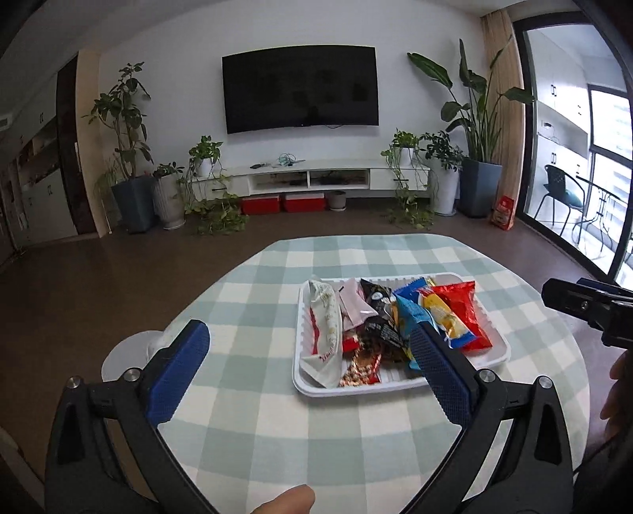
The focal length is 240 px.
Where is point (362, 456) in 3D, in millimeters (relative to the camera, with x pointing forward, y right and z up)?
(176, 52, -199)

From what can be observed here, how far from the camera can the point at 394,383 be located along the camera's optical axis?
0.724 feet

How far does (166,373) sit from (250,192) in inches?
80.10

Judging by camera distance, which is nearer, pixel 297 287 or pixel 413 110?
pixel 297 287

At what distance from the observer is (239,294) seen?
1.386 ft

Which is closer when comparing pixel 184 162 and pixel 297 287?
pixel 297 287

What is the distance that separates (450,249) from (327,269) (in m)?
0.30

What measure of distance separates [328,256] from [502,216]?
6.850ft

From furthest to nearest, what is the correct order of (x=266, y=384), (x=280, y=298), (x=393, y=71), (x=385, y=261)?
1. (x=393, y=71)
2. (x=385, y=261)
3. (x=280, y=298)
4. (x=266, y=384)

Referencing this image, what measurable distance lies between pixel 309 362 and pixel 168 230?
7.258ft

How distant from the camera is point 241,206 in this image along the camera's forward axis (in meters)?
2.08

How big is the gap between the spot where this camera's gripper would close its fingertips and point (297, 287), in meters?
0.30

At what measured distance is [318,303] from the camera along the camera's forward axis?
35.0cm

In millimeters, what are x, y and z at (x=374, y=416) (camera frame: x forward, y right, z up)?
(217, 70, -175)

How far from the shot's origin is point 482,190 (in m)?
1.77

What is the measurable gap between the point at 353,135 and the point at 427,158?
69.1cm

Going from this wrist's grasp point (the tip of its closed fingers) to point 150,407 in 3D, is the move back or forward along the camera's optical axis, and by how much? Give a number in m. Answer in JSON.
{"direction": "back", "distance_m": 0.077}

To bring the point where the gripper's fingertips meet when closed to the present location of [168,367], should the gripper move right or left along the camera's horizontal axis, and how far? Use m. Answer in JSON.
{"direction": "left", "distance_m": 0.050}

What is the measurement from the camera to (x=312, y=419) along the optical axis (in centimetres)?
22.1

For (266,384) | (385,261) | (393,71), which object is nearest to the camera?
(266,384)

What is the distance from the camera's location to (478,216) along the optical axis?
6.270 ft

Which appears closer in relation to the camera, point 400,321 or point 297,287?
point 400,321

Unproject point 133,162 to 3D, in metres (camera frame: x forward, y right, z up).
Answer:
(1.758, -1.653, 0.870)

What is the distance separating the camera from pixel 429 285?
37.1 cm

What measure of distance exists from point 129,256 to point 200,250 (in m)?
0.70

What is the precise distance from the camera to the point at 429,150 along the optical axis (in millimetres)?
1836

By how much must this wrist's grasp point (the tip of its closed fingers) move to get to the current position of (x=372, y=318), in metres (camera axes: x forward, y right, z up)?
(0.150, 0.076, -0.042)
